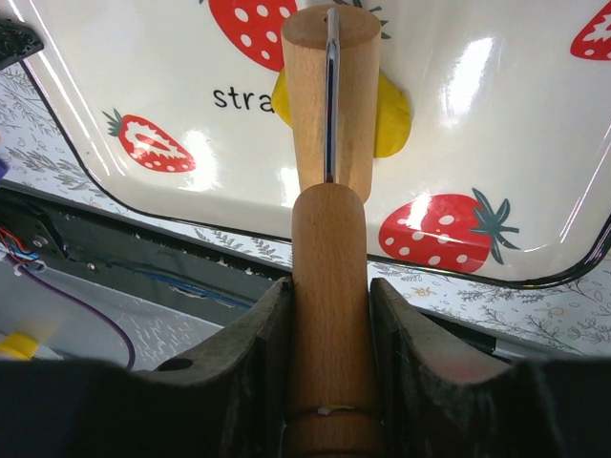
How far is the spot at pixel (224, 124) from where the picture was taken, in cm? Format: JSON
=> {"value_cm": 26}
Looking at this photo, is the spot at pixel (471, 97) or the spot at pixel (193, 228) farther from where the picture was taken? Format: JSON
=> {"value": "spot at pixel (193, 228)"}
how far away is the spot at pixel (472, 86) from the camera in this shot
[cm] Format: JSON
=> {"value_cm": 19}
